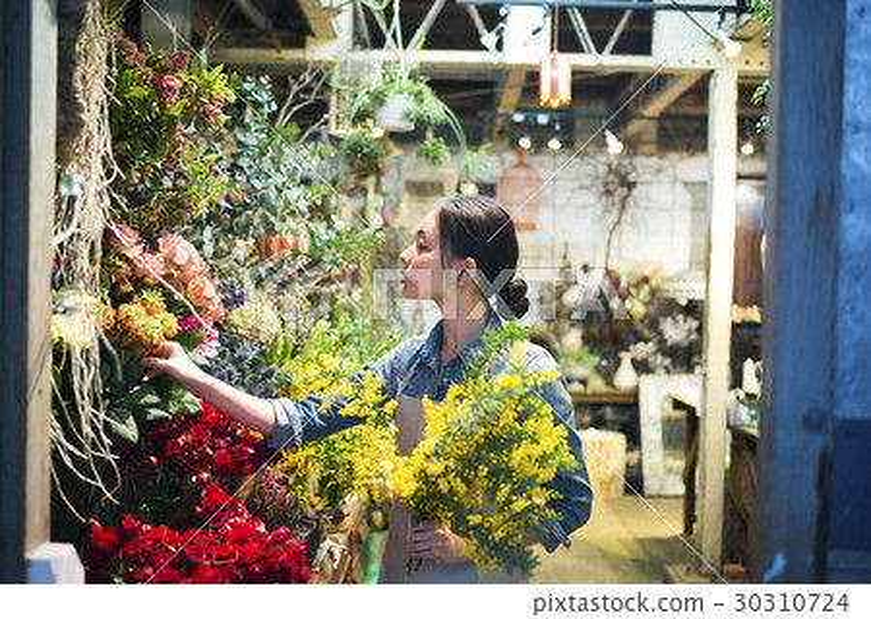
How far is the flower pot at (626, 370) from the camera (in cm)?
673.0
